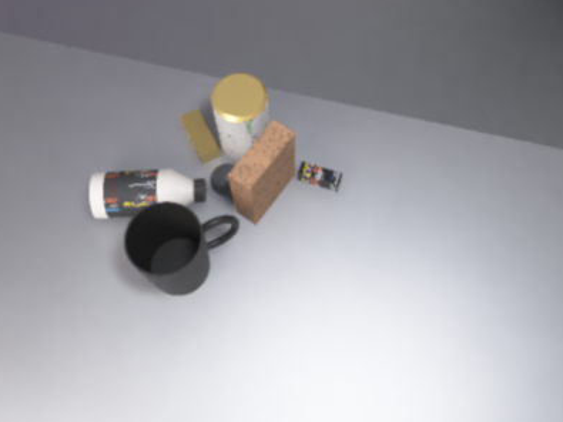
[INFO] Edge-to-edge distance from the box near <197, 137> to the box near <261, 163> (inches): 2.5
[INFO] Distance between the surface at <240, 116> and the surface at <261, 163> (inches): 2.5
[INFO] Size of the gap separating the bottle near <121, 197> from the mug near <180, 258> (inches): 0.8
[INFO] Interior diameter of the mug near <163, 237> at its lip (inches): 3.2
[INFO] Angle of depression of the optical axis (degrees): 69
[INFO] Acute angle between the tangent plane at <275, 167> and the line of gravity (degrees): 1
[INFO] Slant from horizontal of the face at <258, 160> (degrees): 1
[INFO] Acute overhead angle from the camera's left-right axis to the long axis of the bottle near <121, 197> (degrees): 3
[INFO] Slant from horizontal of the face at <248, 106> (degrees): 2
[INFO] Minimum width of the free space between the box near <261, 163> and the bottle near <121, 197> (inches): 1.5
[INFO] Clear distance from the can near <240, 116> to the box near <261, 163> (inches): 0.7
